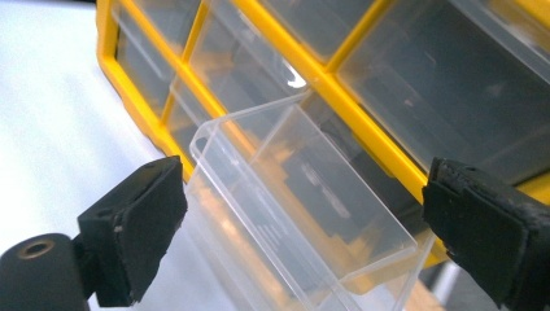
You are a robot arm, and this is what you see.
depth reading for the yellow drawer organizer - 16 centimeters
